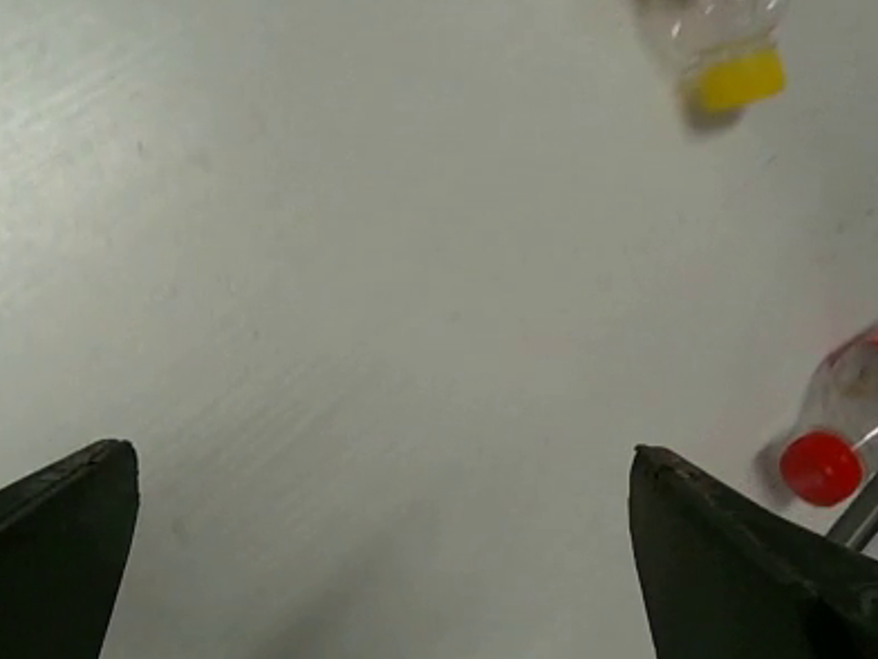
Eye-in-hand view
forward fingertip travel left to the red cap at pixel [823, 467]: 113 mm
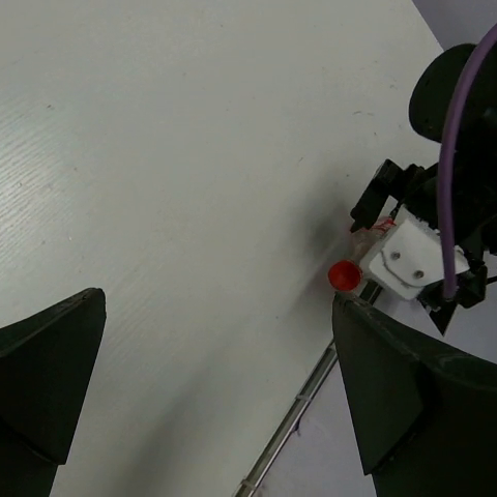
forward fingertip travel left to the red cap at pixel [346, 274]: 153 mm
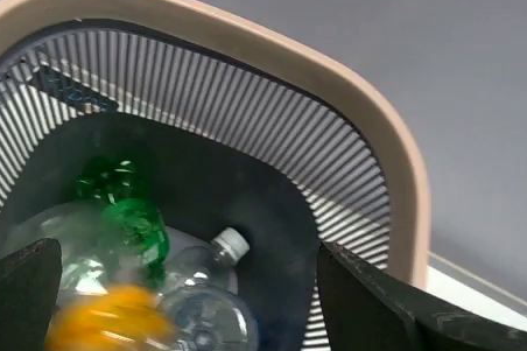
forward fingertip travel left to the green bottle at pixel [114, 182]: 170 mm
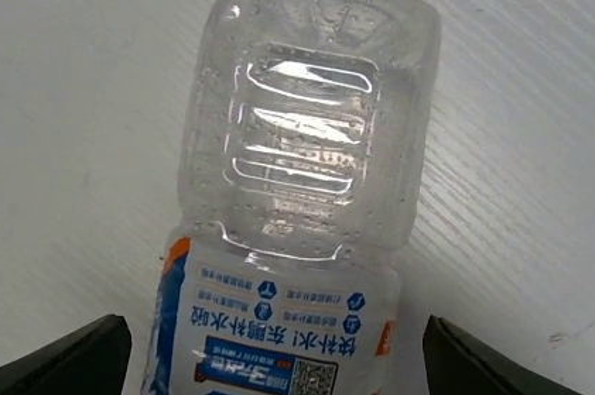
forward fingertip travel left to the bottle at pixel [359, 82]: 85 mm
